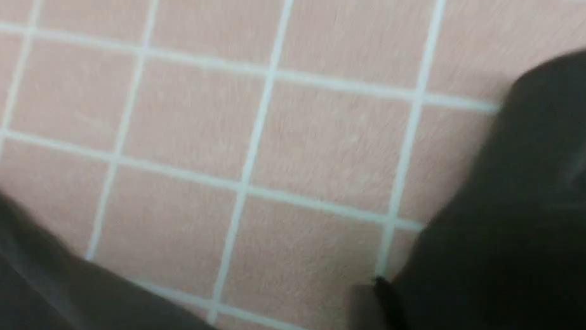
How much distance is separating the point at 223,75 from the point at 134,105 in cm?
3.2

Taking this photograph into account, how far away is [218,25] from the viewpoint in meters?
0.182

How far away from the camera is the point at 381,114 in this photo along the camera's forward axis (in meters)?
0.165

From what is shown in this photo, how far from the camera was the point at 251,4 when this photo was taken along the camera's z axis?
180 mm

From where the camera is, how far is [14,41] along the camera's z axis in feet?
0.665

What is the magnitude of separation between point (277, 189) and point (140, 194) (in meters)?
0.046

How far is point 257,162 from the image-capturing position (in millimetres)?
174

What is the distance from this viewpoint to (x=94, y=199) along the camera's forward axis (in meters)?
0.188

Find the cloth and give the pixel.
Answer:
(540, 192)

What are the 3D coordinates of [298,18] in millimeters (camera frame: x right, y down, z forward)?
(2, -44, 175)

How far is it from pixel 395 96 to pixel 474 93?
21mm

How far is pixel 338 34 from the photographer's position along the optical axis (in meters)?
0.171

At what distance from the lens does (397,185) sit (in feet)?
0.533

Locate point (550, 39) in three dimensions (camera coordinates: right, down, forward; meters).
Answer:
(0.068, -0.033, 0.155)

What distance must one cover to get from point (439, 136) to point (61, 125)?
0.123m
